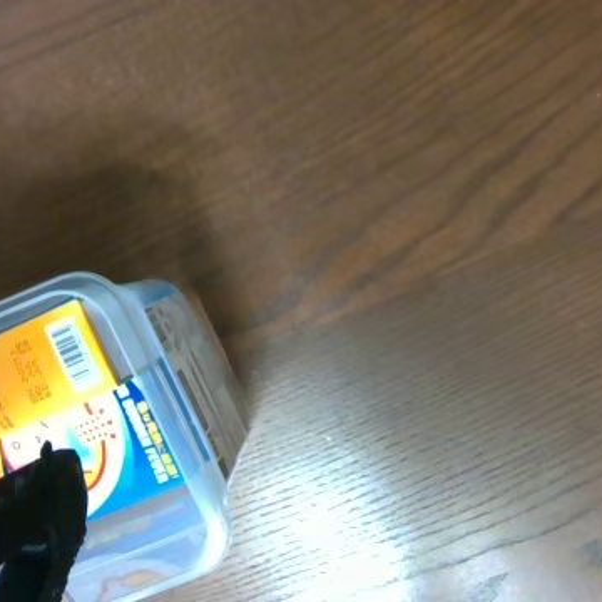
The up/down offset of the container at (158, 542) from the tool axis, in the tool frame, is 13.9cm down.
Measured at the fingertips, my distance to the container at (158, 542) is 20.1cm.
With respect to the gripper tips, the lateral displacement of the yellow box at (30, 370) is 13.0cm left.
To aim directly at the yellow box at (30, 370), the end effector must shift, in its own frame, down.
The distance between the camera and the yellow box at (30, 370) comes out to 21.8cm.
